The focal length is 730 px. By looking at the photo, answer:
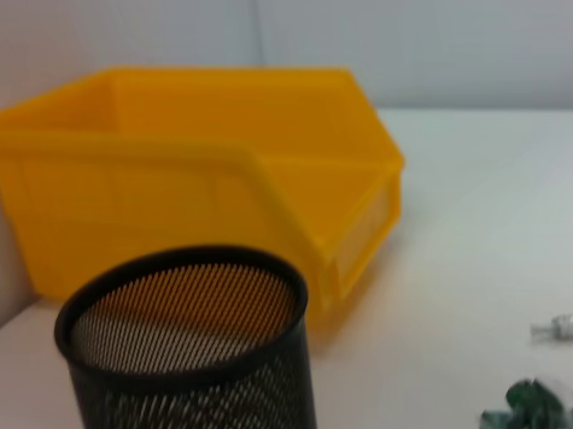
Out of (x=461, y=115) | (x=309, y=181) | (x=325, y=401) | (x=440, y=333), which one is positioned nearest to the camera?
(x=325, y=401)

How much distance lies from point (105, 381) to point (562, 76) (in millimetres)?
630

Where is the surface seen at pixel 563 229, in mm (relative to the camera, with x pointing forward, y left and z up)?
(491, -184, -10)

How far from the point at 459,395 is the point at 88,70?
1.118 feet

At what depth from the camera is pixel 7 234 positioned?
0.458 m

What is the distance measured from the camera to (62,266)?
0.448 meters

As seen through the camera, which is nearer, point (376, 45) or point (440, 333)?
point (440, 333)

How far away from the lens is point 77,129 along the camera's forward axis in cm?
49.4

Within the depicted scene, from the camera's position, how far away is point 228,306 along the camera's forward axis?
0.289 m

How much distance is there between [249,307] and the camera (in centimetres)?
28.5

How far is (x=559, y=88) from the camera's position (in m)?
0.731

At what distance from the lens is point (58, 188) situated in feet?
1.357

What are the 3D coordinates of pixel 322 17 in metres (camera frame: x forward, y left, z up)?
(0.771, -0.038, 0.208)

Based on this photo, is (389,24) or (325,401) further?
(389,24)

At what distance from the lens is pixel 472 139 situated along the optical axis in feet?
2.202

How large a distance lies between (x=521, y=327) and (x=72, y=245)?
0.841 ft

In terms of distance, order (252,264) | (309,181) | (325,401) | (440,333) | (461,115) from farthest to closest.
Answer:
(461,115) > (309,181) > (440,333) > (325,401) > (252,264)

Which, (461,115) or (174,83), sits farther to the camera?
(461,115)

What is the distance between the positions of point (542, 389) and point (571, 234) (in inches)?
8.46

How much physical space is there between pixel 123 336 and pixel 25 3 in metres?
0.275

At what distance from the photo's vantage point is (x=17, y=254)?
467 millimetres

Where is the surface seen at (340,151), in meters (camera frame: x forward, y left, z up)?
(0.472, -0.035, 0.041)

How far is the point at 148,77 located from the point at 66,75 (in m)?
0.055
